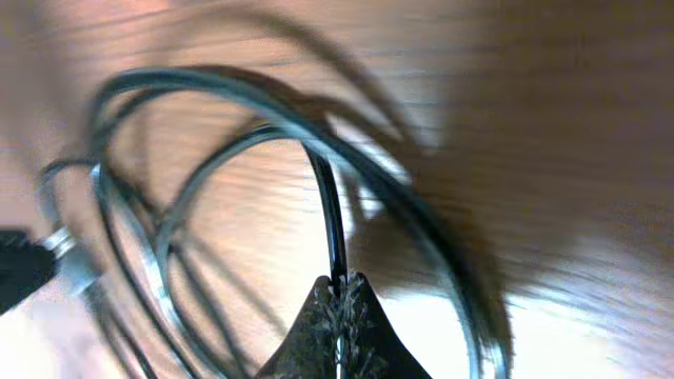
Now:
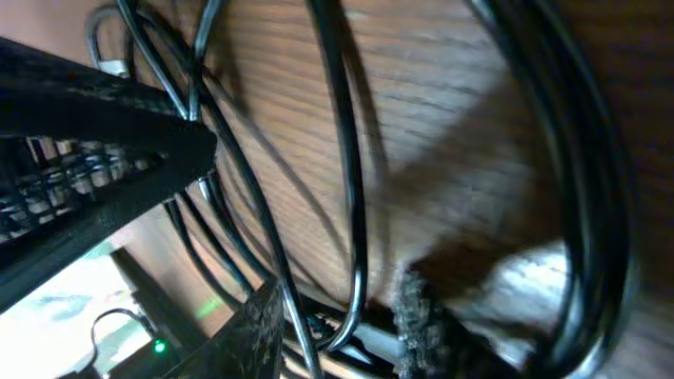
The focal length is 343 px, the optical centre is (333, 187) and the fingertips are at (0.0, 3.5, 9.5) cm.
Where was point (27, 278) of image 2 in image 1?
out of view
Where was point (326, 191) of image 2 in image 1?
[282, 306]
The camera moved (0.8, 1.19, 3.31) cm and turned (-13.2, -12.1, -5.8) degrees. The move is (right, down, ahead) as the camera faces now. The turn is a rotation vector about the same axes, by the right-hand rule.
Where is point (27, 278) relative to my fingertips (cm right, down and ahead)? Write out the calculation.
Match in image 1: out of view, so can't triangulate
Depth by eye: about 8.3 cm
Right of the camera = (x - centre x) * depth / focal length = (27 - 333) * 8.3 / 343 = -7.4 cm
Down from the camera = (y - centre y) * depth / focal length = (278 - 187) * 8.3 / 343 = 2.2 cm
Offset = (right, down, depth) - fingertips = (-7.4, 2.2, 8.3) - (0.0, 3.5, 9.5) = (-7.4, -1.3, -1.2) cm
Is that point where the fingertips would close? no
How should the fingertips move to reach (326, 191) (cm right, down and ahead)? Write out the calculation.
Match in image 1: (282, 306)
Lens distortion: small
Without the rotation = (282, 306) rotated by (13.2, 12.1, 5.8) degrees = (349, 220)
Disparity in y = 220 - 191 = 29 px
Pixels from centre = 220 - 187 = 33 px
Depth = (focal length * move down - pixels from centre * move ahead) / disparity = (343 * 1.19 - 33 * 3.31) / 29 = (408.17 - 109.23) / 29 = 298.94 / 29 = 10.3 cm
Right of the camera = (x - centre x) * depth / focal length = (326 - 333) * 10.3 / 343 = -0.2 cm
Down from the camera = (y - centre y) * depth / focal length = (191 - 187) * 10.3 / 343 = 0.1 cm
Offset = (right, down, depth) - fingertips = (-0.2, 0.1, 10.3) - (0.0, 3.5, 9.5) = (-0.2, -3.4, 0.8) cm
Is that point where the fingertips would close? no
